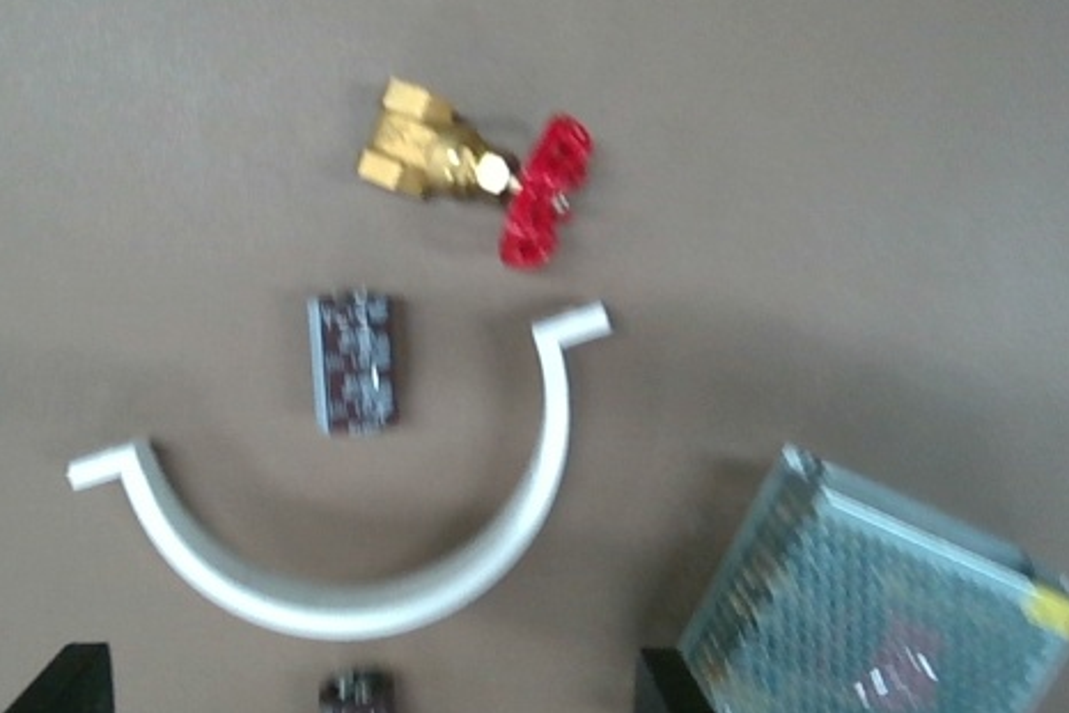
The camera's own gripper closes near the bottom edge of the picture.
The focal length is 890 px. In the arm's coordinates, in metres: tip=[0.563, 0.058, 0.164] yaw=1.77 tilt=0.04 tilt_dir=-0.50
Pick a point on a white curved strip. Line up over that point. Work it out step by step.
White curved strip: pixel (333, 613)
Going straight down, the gripper lands at: (415, 471)
Error right in the image ≈ -0.030 m
Error up in the image ≈ -0.046 m
Image right, in the arm's axes = (cos(yaw), sin(yaw)) = (cos(1.77), sin(1.77)) = (-0.198, 0.980)
Image up, in the arm's axes = (-sin(yaw), cos(yaw)) = (-0.980, -0.198)
Move = error right × image right + error up × image up = -0.030 × (-0.198, 0.980) + (-0.046) × (-0.980, -0.198) = (0.051, -0.020) m
Goal = tip + move = (0.563, 0.058) + (0.051, -0.020) = (0.614, 0.038) m
Distance to move = √(0.051² + (-0.020)²) = 0.055 m
Lined up before the move (within 0.02 m)? 0.055 ≥ 0.02, so no
